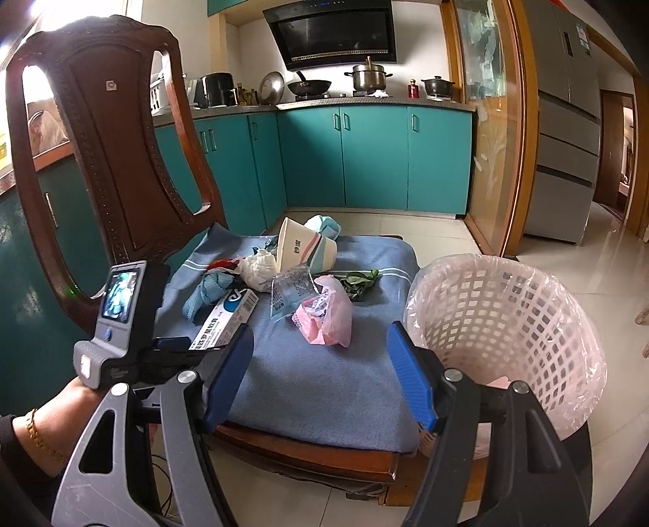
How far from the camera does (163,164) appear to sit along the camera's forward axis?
14.66 inches

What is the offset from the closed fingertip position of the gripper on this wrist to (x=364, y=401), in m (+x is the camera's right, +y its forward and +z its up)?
(0.040, 0.082, -0.097)

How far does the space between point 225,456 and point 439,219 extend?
5.582ft

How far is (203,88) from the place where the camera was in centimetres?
109.2

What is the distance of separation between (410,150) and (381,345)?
1428 mm

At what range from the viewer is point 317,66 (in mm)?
1498

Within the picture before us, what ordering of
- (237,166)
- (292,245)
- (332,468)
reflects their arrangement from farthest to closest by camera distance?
(237,166)
(292,245)
(332,468)

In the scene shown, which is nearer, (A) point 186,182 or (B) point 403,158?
(A) point 186,182

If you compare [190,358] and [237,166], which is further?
[237,166]

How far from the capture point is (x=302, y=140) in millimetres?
1484

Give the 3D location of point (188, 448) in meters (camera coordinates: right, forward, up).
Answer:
(-0.035, 0.044, -0.048)

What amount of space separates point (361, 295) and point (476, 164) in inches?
56.51

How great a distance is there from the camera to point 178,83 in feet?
1.213

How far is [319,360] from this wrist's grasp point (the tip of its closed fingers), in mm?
151

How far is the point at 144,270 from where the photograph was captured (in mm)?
162

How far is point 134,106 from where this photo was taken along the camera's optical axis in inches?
11.34

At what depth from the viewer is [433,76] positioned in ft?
4.528

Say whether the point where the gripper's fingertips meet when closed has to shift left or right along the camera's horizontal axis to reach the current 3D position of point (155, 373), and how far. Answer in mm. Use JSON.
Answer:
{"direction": "left", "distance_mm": 127}

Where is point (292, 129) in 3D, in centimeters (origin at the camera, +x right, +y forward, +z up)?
(-18.6, 145.4, 86.3)

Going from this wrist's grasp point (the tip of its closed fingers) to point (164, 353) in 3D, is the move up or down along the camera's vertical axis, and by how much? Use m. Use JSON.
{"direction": "down", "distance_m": 0.033}

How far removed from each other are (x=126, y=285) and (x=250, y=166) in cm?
121.6

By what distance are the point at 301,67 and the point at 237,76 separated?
1.859 ft

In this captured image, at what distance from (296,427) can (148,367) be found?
0.139m

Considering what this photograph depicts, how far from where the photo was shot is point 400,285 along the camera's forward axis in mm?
347

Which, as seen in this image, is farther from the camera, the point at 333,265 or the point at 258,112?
the point at 258,112

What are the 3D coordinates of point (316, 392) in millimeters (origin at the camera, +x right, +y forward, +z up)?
(-5, 227, -130)

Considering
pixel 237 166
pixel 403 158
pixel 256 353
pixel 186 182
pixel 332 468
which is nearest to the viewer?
pixel 332 468
